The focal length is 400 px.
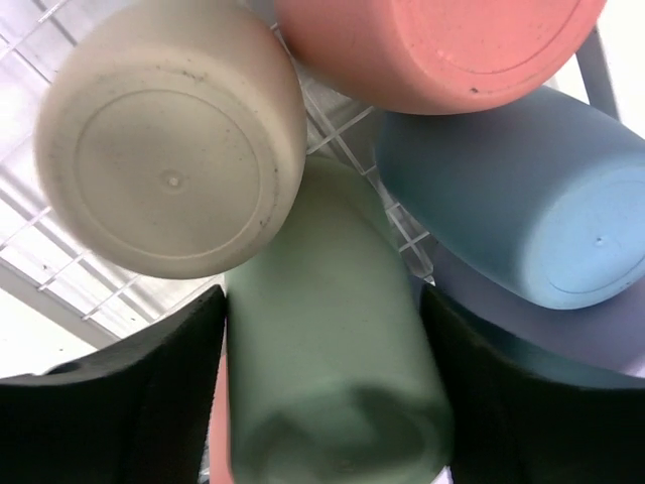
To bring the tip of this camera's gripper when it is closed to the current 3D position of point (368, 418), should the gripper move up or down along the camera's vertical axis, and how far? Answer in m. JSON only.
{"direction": "down", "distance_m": 0.024}

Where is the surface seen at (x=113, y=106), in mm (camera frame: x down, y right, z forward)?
(-26, -41, 74)

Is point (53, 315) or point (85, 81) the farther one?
point (53, 315)

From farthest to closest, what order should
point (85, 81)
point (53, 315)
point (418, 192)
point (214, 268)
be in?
point (53, 315)
point (418, 192)
point (214, 268)
point (85, 81)

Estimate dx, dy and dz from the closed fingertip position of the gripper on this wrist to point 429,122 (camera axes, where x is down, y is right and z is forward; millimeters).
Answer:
(-65, 40, 0)

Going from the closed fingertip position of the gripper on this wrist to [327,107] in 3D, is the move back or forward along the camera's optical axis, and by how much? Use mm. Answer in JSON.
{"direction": "forward", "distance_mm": 63}

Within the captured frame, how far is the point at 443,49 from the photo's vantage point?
0.260 feet

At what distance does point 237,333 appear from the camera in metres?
0.117

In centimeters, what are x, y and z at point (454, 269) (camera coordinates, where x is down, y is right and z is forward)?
(1.4, 6.6, 20.7)

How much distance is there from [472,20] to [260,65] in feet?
0.144

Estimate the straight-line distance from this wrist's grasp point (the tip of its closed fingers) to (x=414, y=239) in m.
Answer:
0.115

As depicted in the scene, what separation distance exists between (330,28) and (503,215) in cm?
6.9

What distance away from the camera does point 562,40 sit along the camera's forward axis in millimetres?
82

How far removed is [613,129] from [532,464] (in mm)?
91

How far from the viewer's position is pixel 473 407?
0.093 meters

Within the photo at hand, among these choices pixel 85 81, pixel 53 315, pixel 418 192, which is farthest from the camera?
pixel 53 315

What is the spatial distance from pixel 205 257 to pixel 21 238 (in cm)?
19.3

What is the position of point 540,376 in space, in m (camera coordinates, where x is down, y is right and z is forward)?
(0.022, 0.035, 0.064)

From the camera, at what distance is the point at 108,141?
7.7 centimetres

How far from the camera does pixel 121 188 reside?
0.081 metres

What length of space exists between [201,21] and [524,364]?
0.314 feet

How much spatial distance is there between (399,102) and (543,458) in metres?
0.080

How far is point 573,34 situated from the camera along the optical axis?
0.270ft

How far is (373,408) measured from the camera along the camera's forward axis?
9.4cm

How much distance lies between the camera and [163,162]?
0.263 ft

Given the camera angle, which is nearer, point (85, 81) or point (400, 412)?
point (85, 81)
